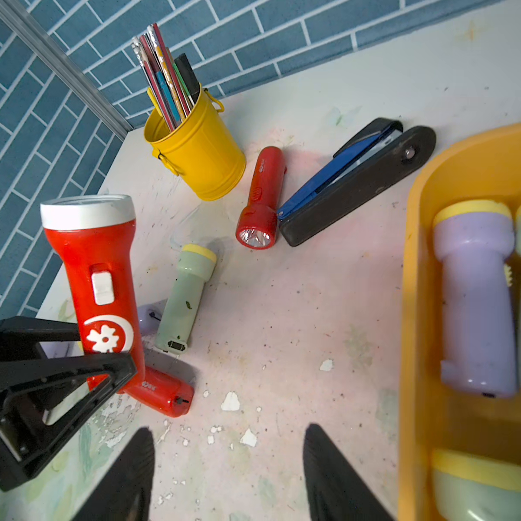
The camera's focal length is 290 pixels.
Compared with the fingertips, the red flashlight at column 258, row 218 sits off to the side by 4.0 centimetres right.
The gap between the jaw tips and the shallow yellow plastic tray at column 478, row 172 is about 25.0 centimetres.
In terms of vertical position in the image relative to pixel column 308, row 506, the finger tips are further up.
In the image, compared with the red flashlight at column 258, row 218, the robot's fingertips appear lower.
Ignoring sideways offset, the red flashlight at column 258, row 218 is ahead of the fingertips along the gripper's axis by 25.2 centimetres.
